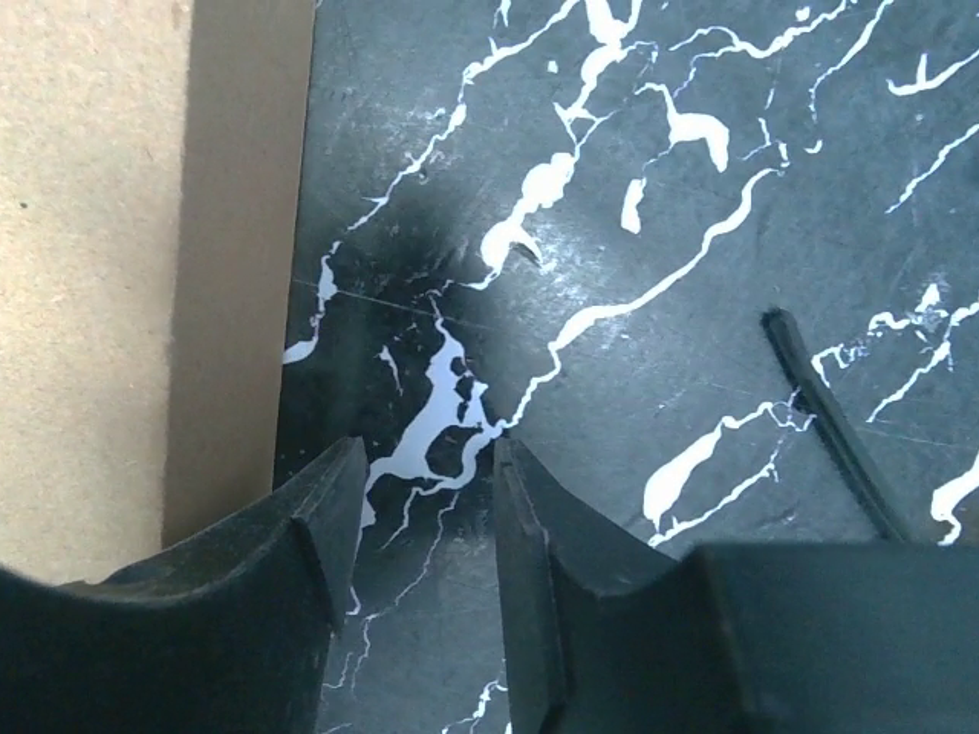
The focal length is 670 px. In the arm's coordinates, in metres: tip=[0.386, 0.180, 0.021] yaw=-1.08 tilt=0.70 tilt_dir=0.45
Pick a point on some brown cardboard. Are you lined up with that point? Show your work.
Brown cardboard: pixel (253, 236)
Going straight down, the gripper lands at: (423, 446)
Error right in the picture ≈ -0.030 m
Error up in the picture ≈ 0.048 m
Picture right, in the arm's axes = (cos(yaw), sin(yaw)) = (cos(-1.08), sin(-1.08)) = (0.471, -0.882)
Picture up, in the arm's axes = (-sin(yaw), cos(yaw)) = (0.882, 0.471)
Move = error right × picture right + error up × picture up = -0.030 × (0.471, -0.882) + 0.048 × (0.882, 0.471) = (0.028, 0.049) m
Target = tip + move = (0.386, 0.180) + (0.028, 0.049) = (0.414, 0.229) m
Length of the move = √(0.028² + 0.049²) = 0.056 m
Lined up (within 0.02 m)? 0.056 ≥ 0.02, so no
